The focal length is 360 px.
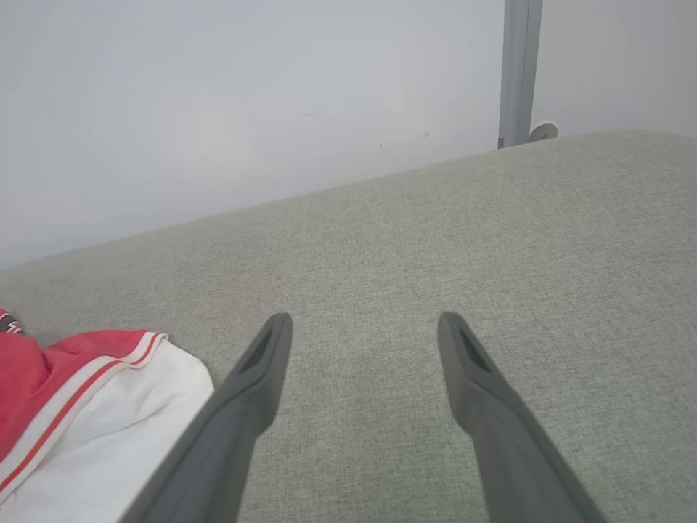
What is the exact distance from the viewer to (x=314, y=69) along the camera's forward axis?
44.1 cm

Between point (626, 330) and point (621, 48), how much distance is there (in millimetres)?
511

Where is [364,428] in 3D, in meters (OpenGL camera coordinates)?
(0.008, -0.089, -0.190)

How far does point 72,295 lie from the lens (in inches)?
13.47

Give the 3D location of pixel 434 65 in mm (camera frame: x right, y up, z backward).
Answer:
(108, 247, -447)

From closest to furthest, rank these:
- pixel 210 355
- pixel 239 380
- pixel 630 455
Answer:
pixel 239 380 → pixel 630 455 → pixel 210 355

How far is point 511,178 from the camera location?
321 millimetres

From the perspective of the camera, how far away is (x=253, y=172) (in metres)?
0.525

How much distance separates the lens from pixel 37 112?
17.53 inches

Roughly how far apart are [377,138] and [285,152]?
132 millimetres

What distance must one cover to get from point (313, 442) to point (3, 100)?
559mm

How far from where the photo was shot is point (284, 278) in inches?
11.07

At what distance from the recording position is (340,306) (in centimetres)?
24.9

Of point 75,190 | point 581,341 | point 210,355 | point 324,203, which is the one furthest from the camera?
point 75,190

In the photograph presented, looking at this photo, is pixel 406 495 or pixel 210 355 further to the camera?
pixel 210 355

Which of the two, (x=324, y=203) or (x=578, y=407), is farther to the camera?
(x=324, y=203)

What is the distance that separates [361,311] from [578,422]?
133 millimetres

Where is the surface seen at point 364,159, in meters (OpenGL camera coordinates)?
(0.023, 0.149, -0.526)

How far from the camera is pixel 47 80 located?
422 millimetres

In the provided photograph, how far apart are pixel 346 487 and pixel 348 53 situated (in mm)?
445

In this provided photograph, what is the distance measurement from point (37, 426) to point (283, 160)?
406 millimetres

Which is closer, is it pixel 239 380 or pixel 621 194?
pixel 239 380

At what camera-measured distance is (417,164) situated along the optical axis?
0.535 metres
